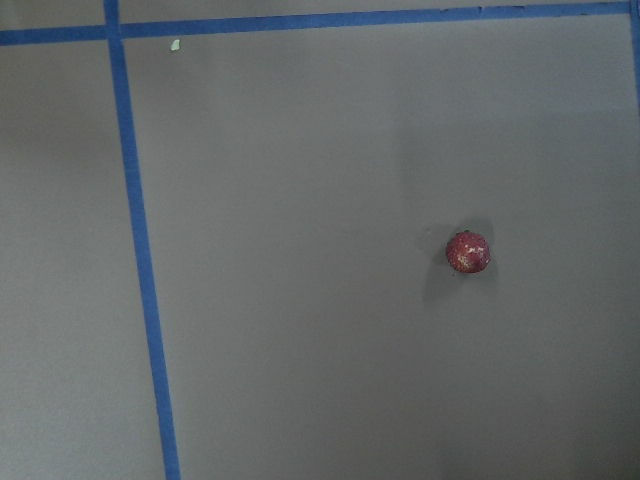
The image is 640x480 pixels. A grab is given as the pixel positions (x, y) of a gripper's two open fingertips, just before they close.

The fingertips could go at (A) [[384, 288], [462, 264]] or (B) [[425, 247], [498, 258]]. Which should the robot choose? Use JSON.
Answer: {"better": "B", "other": "finger_hits_object"}

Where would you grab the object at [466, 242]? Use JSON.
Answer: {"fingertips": [[458, 285], [467, 217]]}

